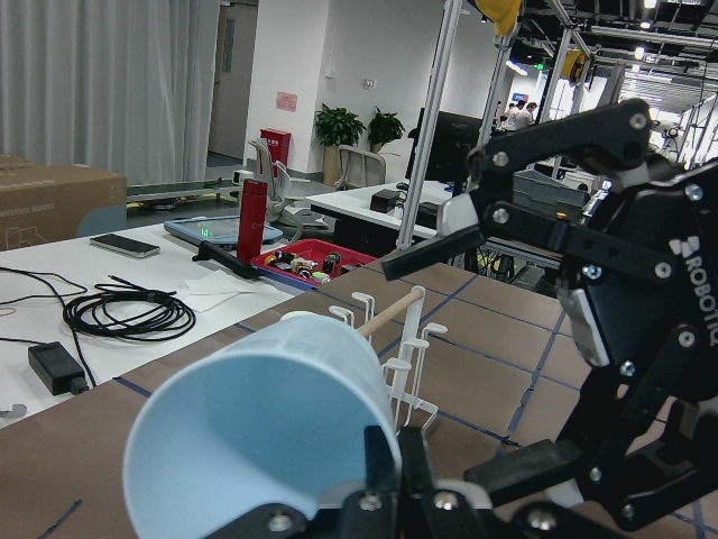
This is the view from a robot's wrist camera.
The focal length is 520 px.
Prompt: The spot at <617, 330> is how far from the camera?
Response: About 7.4 in.

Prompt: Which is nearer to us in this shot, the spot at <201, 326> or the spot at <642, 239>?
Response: The spot at <642, 239> is nearer the lens.

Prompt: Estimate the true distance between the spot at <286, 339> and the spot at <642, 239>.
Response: I'd say 5.1 in.

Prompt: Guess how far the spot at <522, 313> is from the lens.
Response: The spot at <522, 313> sits about 46.9 in away.

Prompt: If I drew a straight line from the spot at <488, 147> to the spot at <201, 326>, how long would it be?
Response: Roughly 36.6 in.

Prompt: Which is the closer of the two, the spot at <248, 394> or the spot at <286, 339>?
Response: The spot at <286, 339> is nearer the lens.

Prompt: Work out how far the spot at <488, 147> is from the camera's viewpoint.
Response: The depth is 7.0 in.

